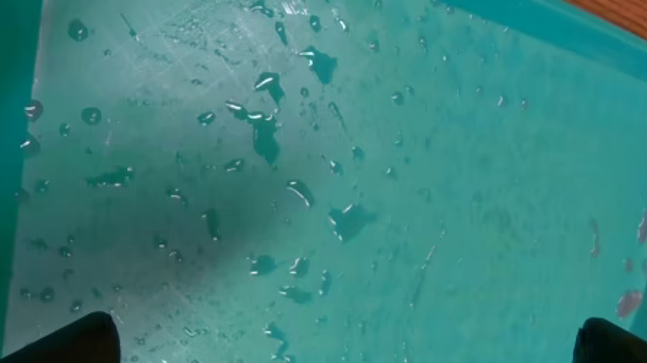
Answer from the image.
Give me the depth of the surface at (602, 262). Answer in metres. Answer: 0.298 metres
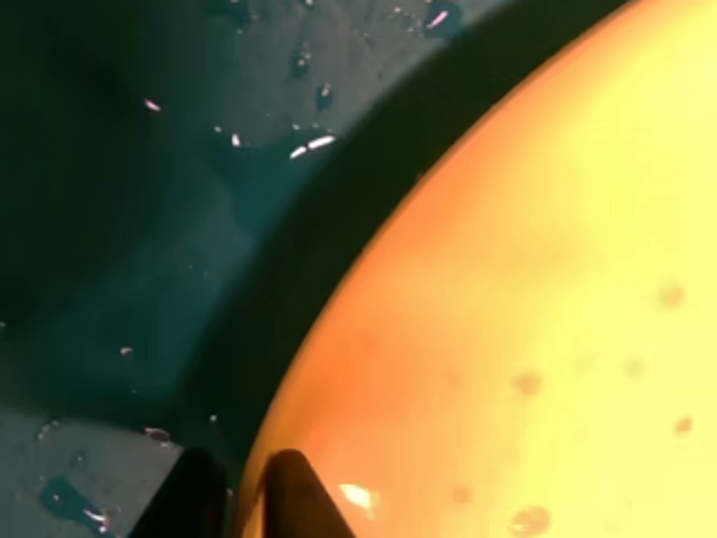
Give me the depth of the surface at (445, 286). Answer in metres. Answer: 0.101 metres
